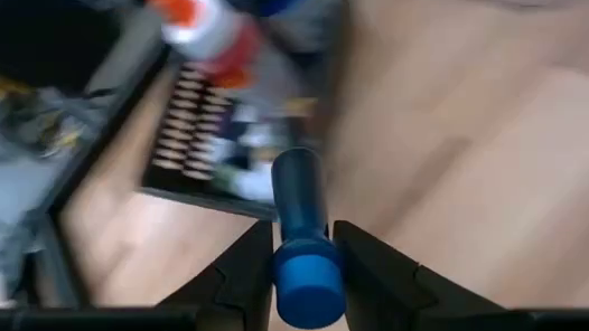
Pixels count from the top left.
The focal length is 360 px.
[request] How far is the blue cap at pixel x=310, y=291 from me, looking through this camera in cm? Roughly is fine. Reply in plain English.
[reply] From the lens, the blue cap at pixel x=310, y=291 is about 8 cm away.
[request] the depth at the surface at x=142, y=224 in cm? Roughly is fine. Reply in plain English.
[reply] The photo places the surface at x=142, y=224 at a depth of 28 cm.
[request] Work out which of the blue-capped bottle at pixel x=297, y=197 and the surface at x=85, y=301 is closer to the camera. Reply in plain English.
[reply] Of the blue-capped bottle at pixel x=297, y=197 and the surface at x=85, y=301, the lower depth value goes to the blue-capped bottle at pixel x=297, y=197.
[request] What depth would a depth sensor at the camera report for the surface at x=460, y=279 in cm? Roughly is fine. Reply in plain English.
[reply] From the look of it, the surface at x=460, y=279 is 17 cm from the camera.
[request] What is the distance between the camera and the surface at x=271, y=66 in cm? Roughly is fine. Reply in plain English.
[reply] The camera sees the surface at x=271, y=66 at a depth of 19 cm.
